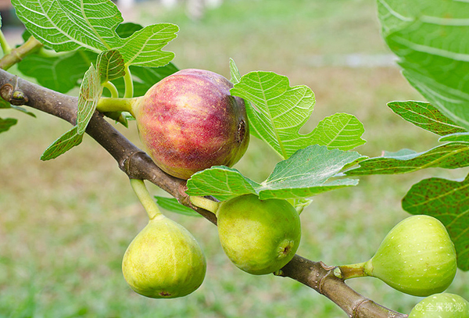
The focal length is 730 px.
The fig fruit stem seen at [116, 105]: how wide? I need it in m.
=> about 0.006 m
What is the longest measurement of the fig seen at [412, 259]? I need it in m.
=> about 0.050 m
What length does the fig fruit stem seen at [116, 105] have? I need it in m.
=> about 0.021 m
